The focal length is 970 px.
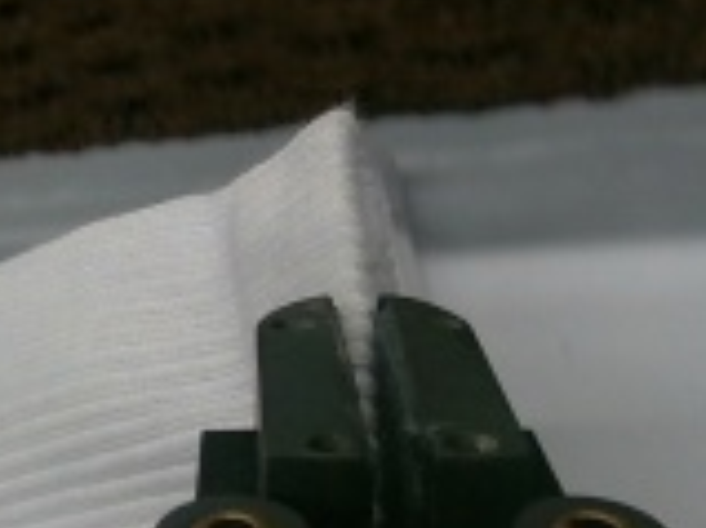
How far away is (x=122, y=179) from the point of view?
0.718ft

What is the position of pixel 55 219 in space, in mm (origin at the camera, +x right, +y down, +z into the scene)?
(-68, -10, 216)

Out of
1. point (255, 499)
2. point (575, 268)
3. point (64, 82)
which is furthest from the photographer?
point (64, 82)

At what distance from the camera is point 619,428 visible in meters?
0.15

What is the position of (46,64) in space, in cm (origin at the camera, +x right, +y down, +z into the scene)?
(-6.7, -4.4, 20.9)

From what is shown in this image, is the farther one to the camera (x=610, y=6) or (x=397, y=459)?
(x=610, y=6)

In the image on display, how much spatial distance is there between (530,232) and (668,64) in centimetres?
4.3

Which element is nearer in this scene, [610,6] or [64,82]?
[610,6]

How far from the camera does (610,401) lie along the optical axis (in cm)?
15.6

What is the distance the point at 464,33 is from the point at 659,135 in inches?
1.65

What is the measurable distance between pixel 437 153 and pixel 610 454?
76mm

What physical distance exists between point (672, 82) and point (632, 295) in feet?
0.17

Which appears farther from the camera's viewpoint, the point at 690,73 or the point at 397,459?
the point at 690,73

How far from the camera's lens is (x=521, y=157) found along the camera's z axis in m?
0.20

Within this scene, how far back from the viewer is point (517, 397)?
0.16 meters

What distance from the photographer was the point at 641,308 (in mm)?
166

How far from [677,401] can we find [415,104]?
0.277 feet

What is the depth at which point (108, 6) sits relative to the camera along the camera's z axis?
197 millimetres

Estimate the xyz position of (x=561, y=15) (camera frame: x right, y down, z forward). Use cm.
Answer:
(3.8, -4.6, 18.7)

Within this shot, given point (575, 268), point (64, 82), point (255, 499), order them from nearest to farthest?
point (255, 499)
point (575, 268)
point (64, 82)

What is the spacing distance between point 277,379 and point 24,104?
6.07 inches

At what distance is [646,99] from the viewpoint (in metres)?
0.20

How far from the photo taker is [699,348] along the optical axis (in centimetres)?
15.9
